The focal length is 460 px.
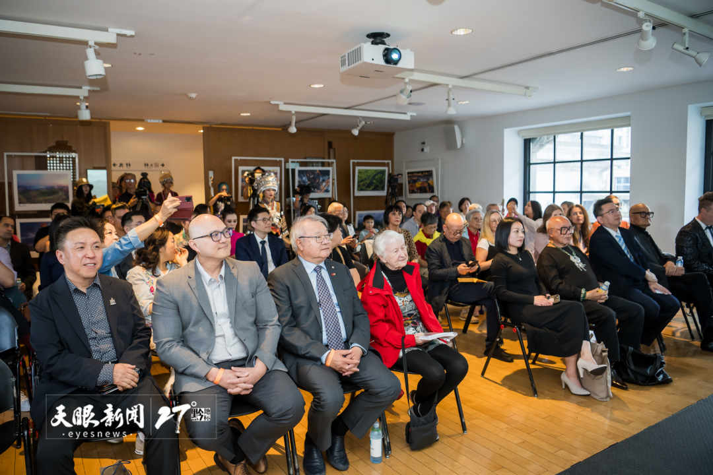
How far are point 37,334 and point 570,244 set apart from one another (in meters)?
3.98

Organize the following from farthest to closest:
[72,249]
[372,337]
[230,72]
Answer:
[230,72]
[372,337]
[72,249]

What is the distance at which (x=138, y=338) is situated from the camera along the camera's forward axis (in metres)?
2.47

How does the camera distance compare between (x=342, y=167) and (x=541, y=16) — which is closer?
(x=541, y=16)

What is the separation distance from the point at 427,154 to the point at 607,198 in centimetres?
672

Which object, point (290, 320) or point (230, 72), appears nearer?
point (290, 320)

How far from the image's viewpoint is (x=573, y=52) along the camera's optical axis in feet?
16.6

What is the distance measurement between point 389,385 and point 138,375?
4.32 feet

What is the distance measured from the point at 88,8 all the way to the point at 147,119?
19.8 feet

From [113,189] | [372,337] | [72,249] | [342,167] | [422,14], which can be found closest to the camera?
[72,249]

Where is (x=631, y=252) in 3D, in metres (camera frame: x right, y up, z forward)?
(2.71, -0.15, 4.57)

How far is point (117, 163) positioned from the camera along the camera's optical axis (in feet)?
36.0

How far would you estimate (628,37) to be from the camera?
4.61m

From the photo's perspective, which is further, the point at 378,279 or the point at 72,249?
the point at 378,279

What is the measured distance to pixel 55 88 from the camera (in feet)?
19.8

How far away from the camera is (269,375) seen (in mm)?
2479

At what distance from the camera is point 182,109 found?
829cm

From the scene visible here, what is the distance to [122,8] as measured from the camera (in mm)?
3662

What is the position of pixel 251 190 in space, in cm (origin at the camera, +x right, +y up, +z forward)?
(-208, 93, 915)

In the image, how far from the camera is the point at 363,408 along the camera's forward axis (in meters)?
2.62

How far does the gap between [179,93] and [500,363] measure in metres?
5.75

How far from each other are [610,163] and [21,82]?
9.10 meters

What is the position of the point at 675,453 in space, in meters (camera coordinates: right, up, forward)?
(1.85, -1.26, 2.69)
